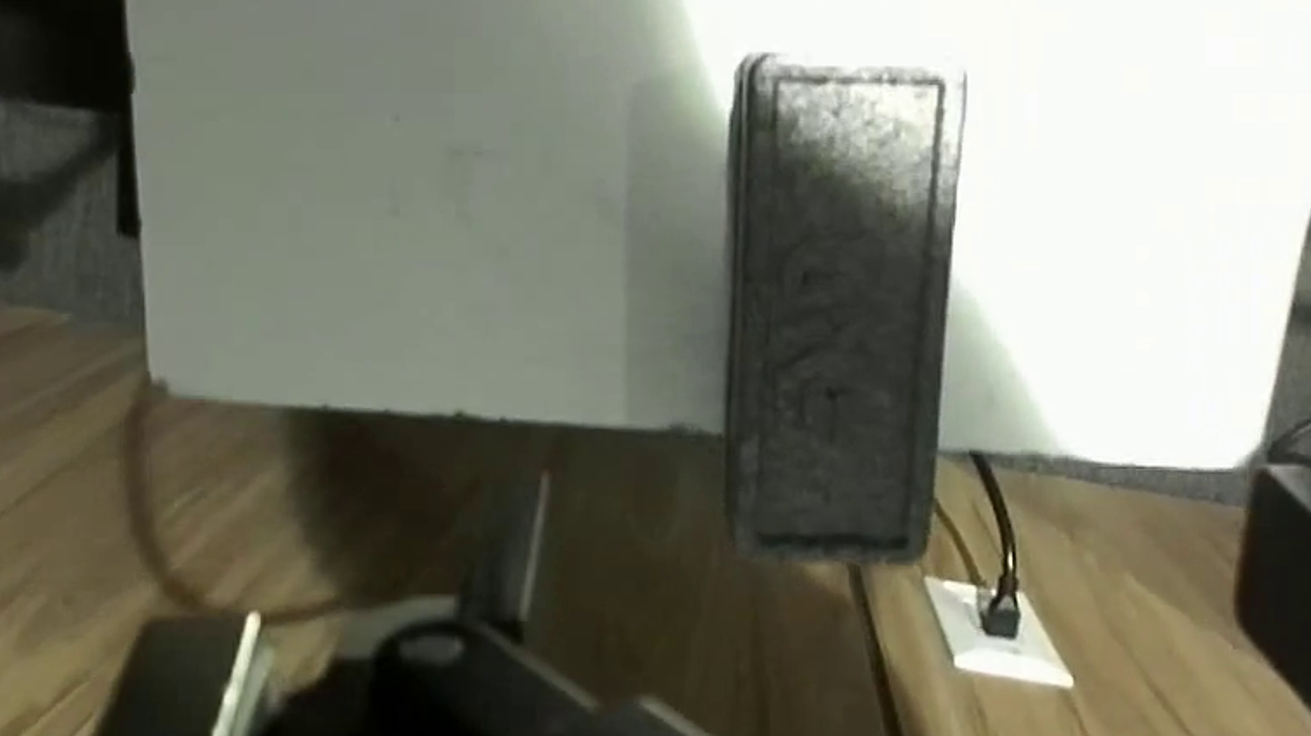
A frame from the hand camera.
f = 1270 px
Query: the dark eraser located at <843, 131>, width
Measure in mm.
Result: Something like 53 millimeters.
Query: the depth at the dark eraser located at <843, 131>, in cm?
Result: Somewhere near 31.0 centimeters.
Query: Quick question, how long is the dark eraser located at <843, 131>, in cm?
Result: 12.5 centimeters end to end.
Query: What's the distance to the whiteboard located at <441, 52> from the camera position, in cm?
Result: I'd estimate 32.1 centimeters.
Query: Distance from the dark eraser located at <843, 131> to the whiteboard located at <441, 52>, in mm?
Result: Somewhere around 103 millimeters.
